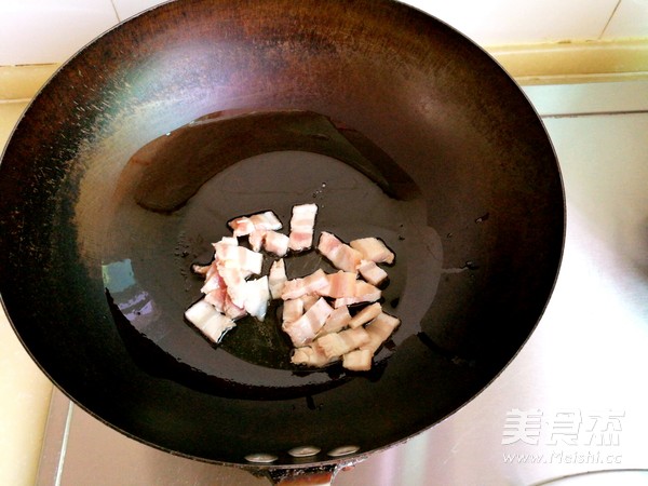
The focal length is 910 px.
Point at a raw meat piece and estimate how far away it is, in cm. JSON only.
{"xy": [342, 341], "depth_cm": 53.8}
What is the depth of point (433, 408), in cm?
50.6
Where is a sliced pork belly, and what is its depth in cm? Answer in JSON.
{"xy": [308, 323], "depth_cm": 54.4}
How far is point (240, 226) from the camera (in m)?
0.570
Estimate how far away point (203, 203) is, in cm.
58.1
